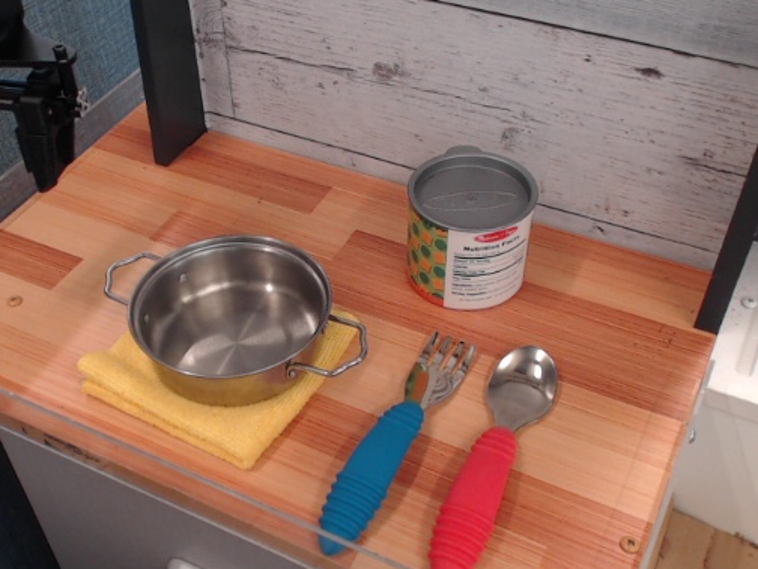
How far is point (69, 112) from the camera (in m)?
0.400
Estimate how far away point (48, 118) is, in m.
0.397
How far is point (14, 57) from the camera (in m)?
0.384
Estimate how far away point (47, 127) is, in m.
0.398
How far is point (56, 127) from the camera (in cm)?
40.5
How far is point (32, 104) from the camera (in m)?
0.389
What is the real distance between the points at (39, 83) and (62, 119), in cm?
2.2
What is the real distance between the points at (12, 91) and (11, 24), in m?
0.030
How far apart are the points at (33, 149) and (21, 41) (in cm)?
4.6
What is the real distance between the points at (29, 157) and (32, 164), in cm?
0.4
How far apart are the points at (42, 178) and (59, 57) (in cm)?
6.0
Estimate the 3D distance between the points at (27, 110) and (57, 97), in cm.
1.4
